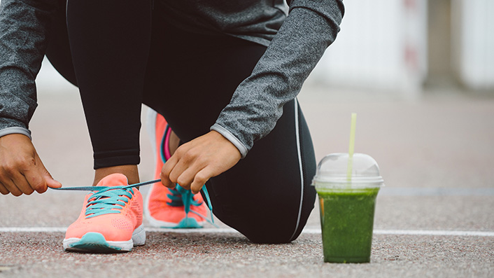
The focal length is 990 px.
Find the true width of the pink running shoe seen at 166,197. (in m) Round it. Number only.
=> 0.1
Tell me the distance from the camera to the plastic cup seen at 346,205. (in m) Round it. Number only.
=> 1.3
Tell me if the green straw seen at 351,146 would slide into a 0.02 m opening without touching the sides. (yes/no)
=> yes
